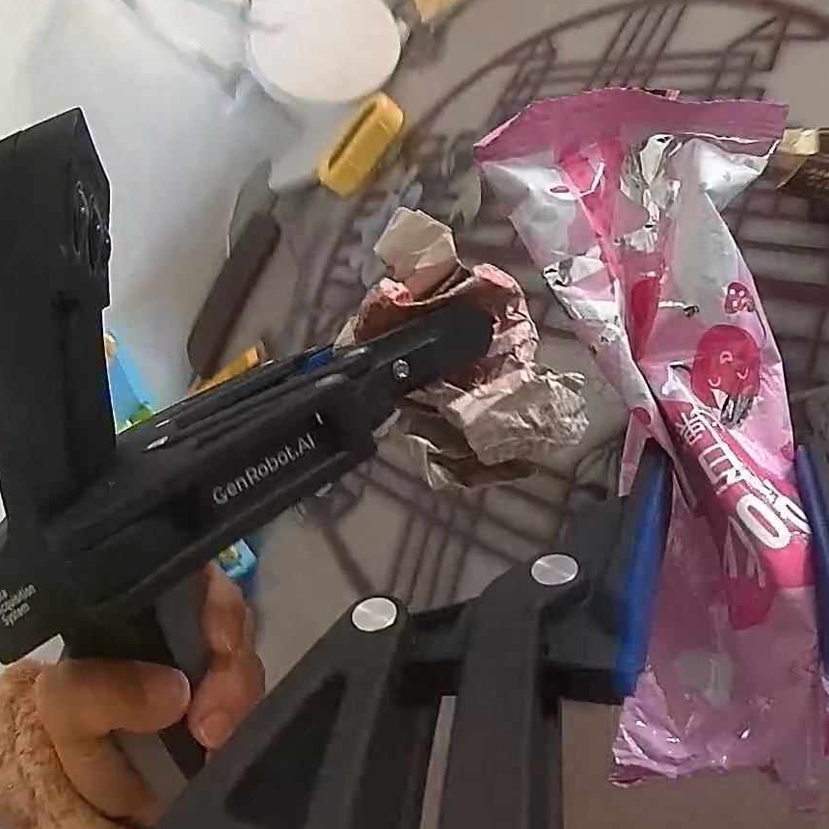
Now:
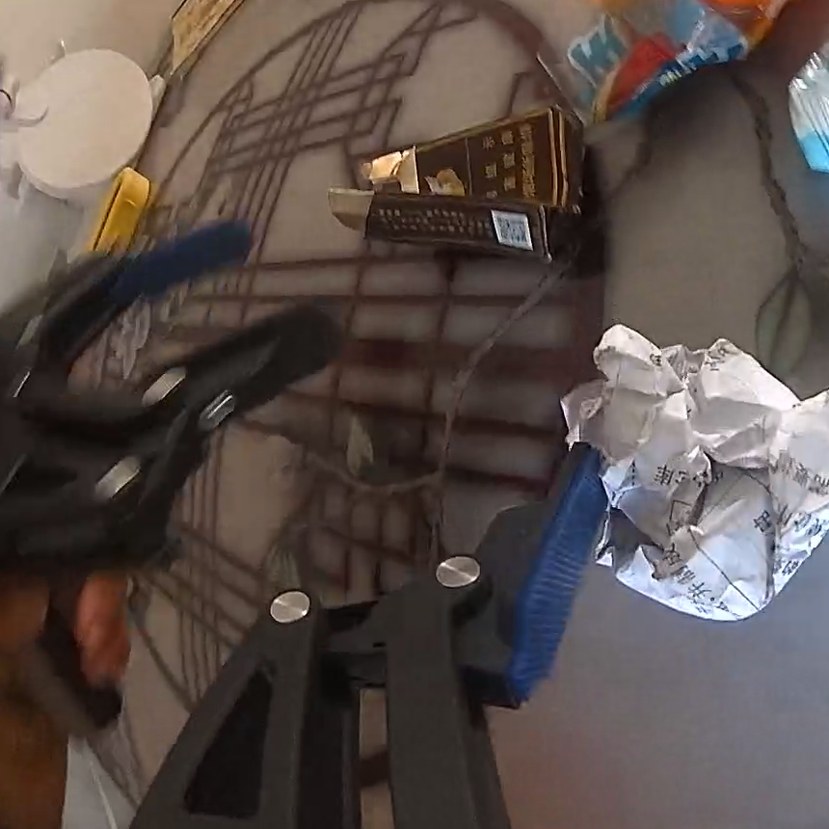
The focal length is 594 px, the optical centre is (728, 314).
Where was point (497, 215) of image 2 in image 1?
out of view
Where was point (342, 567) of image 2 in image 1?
hidden
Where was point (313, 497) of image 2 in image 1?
hidden
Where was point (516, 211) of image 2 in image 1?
out of view
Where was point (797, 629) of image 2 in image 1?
out of view
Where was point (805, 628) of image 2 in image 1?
out of view
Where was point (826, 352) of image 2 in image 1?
out of view
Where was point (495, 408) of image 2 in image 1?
out of view
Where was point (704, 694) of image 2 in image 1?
out of view
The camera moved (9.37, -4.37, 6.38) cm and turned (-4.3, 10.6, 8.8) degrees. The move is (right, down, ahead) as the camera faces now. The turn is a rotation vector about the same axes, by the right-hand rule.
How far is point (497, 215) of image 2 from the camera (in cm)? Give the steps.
Same point in image 1: out of view, so can't triangulate
Estimated depth ≈ 16.8 cm
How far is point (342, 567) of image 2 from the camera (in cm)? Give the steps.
Same point in image 1: hidden, so can't triangulate
Estimated depth ≈ 16.9 cm
